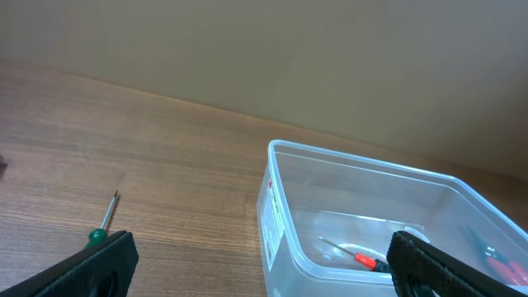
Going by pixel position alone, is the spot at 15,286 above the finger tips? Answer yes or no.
no

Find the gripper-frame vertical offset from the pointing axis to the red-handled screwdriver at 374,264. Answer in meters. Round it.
down 0.20 meters

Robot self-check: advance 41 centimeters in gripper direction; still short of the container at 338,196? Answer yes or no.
no

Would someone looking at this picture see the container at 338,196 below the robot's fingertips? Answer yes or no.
no

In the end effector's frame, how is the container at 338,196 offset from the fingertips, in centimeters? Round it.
right 11 centimeters, down 16 centimeters, forward 25 centimeters

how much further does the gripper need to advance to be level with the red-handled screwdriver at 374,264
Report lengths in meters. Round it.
0.17 meters

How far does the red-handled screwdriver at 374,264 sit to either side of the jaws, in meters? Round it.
right 0.14 meters

